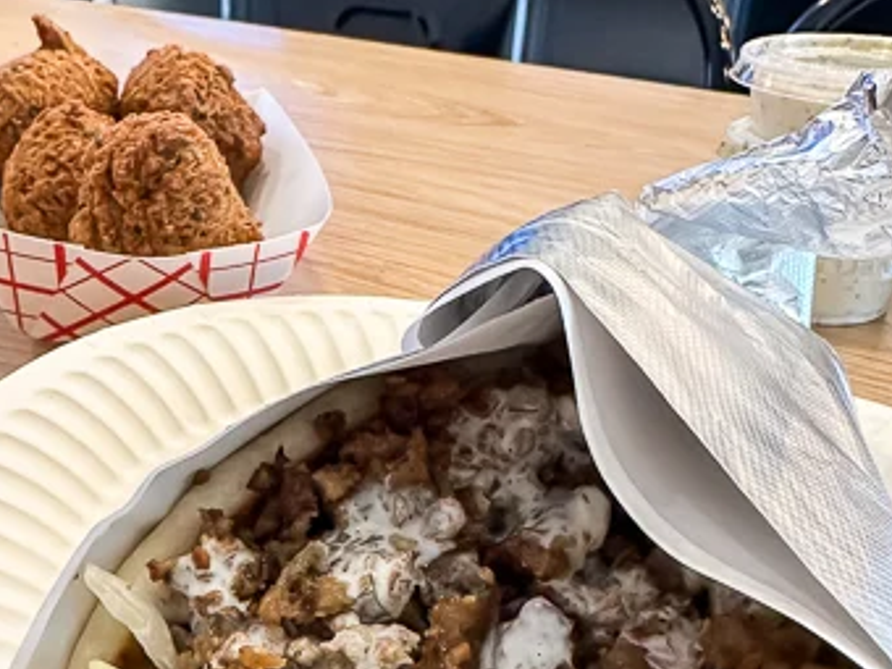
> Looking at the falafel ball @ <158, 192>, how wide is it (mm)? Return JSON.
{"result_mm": 53}
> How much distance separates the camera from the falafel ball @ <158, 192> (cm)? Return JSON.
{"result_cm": 54.1}
